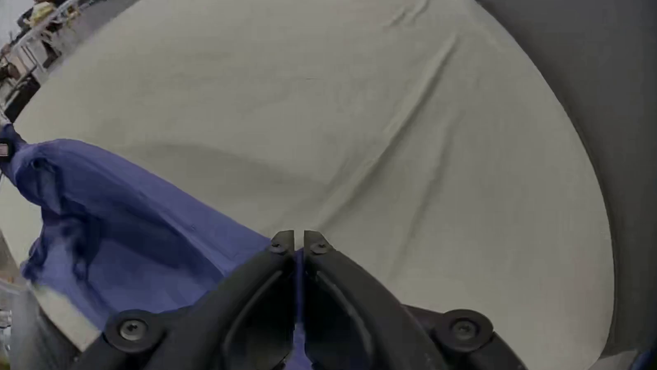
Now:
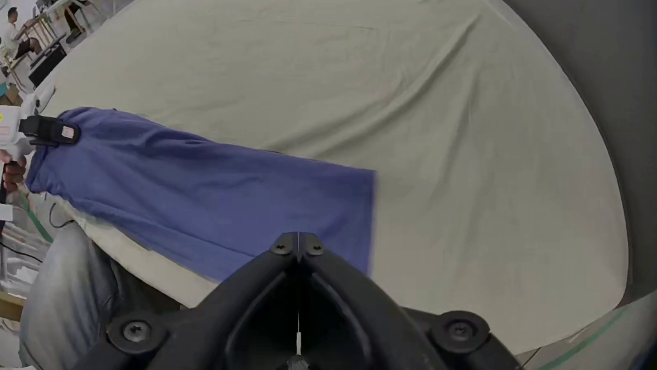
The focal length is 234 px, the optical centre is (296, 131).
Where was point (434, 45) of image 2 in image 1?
[396, 94]
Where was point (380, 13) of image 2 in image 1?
[333, 50]
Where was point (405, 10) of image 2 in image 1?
[366, 42]
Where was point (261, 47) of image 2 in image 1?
[188, 116]
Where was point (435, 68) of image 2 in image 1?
[392, 134]
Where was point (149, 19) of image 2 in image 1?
[99, 64]
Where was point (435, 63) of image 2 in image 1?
[393, 126]
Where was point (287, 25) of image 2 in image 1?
[221, 80]
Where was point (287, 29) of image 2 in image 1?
[221, 86]
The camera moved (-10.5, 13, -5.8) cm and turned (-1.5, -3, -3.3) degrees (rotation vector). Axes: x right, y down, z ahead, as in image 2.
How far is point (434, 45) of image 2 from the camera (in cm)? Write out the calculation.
In image 1: (396, 94)
Lens distortion: too large to triangulate
Depth ~ 45.6 cm
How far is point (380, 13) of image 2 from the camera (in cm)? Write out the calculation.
In image 1: (333, 50)
Lens distortion: too large to triangulate
Depth ~ 56.2 cm
